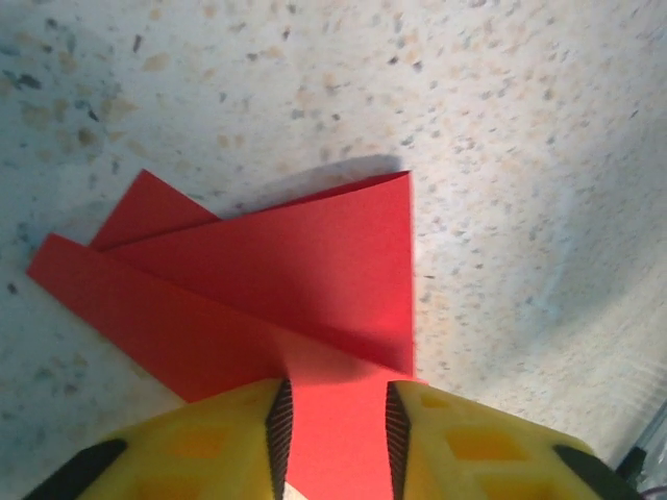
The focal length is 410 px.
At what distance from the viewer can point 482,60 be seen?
11.4 centimetres

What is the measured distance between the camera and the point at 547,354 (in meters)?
0.207

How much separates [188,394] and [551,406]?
226 millimetres

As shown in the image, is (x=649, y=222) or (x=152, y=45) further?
(x=649, y=222)

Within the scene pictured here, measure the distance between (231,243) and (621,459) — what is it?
1.635ft

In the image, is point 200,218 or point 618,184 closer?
point 200,218

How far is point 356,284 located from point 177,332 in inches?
1.78

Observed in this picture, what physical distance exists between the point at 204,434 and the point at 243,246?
3.5cm

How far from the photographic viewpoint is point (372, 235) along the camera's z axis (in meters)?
0.103

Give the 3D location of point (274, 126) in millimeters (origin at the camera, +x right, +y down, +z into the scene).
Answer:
(-12, -25, 82)

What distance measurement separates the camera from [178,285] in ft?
0.252

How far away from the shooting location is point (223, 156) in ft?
0.255

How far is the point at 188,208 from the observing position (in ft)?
0.249

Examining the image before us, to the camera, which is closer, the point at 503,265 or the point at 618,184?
the point at 503,265

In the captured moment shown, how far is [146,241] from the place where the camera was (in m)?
0.072

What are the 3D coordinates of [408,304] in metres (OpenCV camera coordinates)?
(0.022, 0.016, 0.119)

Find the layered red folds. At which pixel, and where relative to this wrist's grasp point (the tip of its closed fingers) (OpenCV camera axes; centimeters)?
[314, 261], offset (-0.6, -3.1, 0.1)

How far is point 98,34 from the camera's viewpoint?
2.40 inches
